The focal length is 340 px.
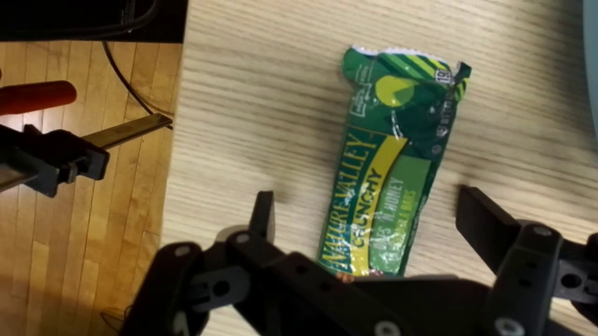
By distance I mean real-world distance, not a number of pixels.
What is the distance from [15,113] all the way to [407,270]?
298 mm

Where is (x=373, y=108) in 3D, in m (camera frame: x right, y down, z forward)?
(0.027, -0.021, 0.130)

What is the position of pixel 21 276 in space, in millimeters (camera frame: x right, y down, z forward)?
(-968, 386, 1176)

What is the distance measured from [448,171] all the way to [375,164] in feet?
0.15

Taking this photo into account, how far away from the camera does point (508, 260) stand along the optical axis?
9.2cm

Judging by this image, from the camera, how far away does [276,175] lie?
0.556ft

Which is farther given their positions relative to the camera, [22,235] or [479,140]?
[22,235]

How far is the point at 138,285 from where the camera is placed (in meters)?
1.13

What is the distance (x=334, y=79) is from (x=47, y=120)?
112.3cm

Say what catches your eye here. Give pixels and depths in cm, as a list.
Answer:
- green Nature Valley granola bar (388, 186): 13.8 cm

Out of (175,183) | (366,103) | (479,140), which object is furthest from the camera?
(175,183)

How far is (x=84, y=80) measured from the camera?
3.045 feet

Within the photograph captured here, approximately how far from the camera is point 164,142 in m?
0.96

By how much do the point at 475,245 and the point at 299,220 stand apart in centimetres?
8.1

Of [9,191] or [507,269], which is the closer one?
[507,269]

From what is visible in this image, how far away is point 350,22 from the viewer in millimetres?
144

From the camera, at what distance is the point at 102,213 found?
3.483 feet

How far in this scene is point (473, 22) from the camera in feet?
0.46
